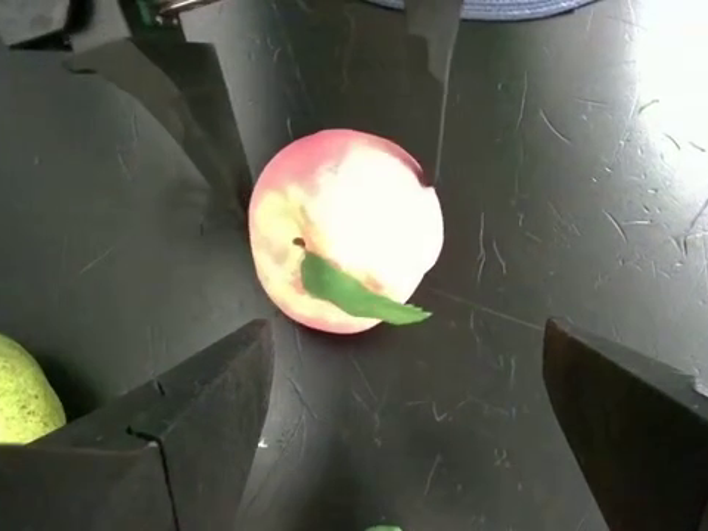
Input: Tell me by how much the point at (629,95) is farther from the camera than the point at (168,260). Use cm. A rough figure will do.
Output: 4 cm
Input: Give me the depth of the point at (524,282). Use cm. A rough figure will do.
Output: 22 cm
Input: The point at (186,176) from the point at (651,221), distance in cm? A rough figure will do.
Output: 23 cm
Input: Depth reading at the point at (186,176) in cm? A rough figure will do.
Output: 24 cm
Input: i need the depth for the point at (596,87)
Use cm. A rough figure will do.
Output: 26 cm
Input: What depth would a depth sensor at the camera report for the point at (651,221) in cm? A rough figure will do.
Output: 23 cm
